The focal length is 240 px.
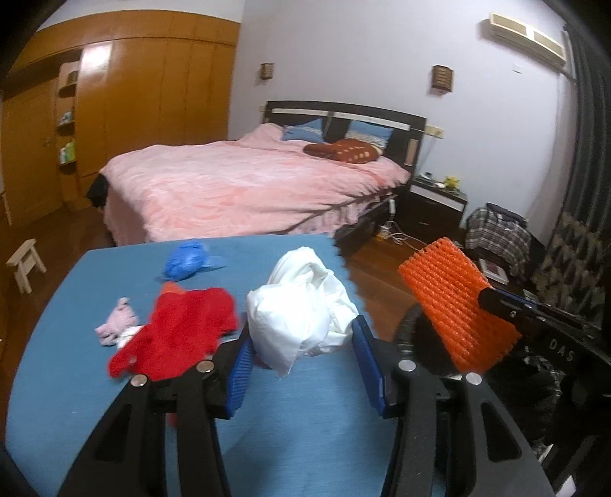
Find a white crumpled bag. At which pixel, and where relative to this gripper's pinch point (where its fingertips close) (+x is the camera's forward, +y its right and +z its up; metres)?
(302, 306), offset (-0.030, -0.001, 0.015)

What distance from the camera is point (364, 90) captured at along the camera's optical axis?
1.829 m

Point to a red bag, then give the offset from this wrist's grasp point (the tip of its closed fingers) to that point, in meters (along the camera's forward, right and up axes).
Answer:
(183, 329), offset (0.081, -0.126, -0.036)

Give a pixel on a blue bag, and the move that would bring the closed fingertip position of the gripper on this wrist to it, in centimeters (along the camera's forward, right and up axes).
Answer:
[187, 260], offset (21.9, -19.2, 3.5)

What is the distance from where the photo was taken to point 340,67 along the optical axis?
1834 mm

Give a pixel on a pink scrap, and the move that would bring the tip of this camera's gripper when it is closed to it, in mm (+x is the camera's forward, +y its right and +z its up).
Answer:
[118, 321], offset (91, -238, -43)

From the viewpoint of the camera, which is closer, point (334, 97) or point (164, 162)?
point (164, 162)

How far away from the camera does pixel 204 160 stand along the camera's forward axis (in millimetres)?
1126

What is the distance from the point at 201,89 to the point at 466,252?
372.6cm

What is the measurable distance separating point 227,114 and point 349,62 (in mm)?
2039

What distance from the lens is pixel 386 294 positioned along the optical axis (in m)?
1.182

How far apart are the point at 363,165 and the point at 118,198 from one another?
153.5cm

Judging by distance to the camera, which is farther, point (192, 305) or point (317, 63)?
point (317, 63)

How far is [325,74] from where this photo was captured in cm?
196.0

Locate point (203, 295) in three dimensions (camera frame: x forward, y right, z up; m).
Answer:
(0.280, -0.131, -0.044)

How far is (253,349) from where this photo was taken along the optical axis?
99 mm

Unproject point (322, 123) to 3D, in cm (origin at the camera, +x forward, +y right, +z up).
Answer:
(217.3, 17.6, 145.4)

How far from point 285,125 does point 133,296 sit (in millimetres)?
2559

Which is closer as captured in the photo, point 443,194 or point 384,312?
point 384,312

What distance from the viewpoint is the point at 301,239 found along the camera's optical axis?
51.9cm

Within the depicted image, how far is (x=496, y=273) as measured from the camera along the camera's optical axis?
1424 mm

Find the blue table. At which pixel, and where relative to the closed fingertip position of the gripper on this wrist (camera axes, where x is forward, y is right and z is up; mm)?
(306,421), offset (67, 1, -127)
